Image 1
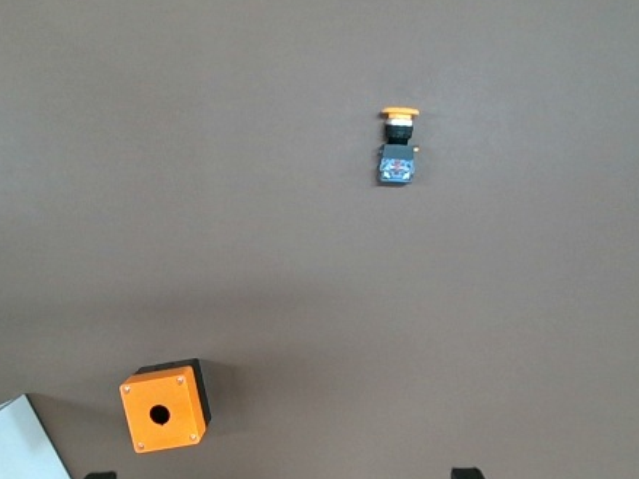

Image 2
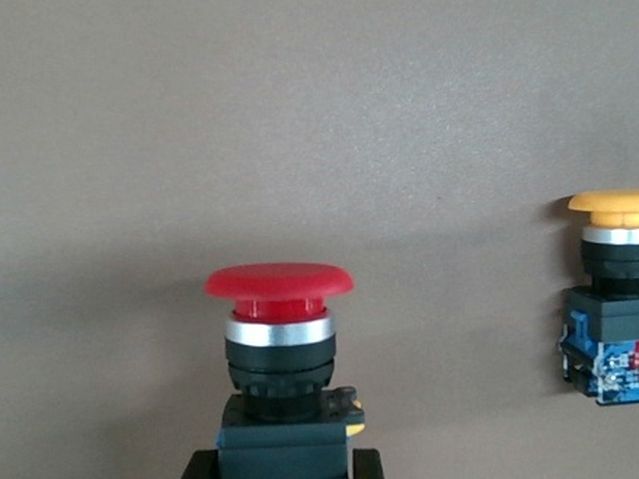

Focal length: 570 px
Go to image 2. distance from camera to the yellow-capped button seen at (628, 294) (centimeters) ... 20.1
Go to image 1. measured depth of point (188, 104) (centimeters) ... 61.5
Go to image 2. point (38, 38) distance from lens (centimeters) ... 21.0
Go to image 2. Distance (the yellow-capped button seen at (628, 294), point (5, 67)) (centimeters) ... 24.2
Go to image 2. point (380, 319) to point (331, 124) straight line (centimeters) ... 7.7
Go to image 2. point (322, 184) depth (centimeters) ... 21.6
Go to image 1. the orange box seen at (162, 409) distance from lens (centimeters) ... 58.9
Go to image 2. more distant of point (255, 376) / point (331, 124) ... point (331, 124)
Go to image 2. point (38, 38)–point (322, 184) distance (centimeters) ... 11.6
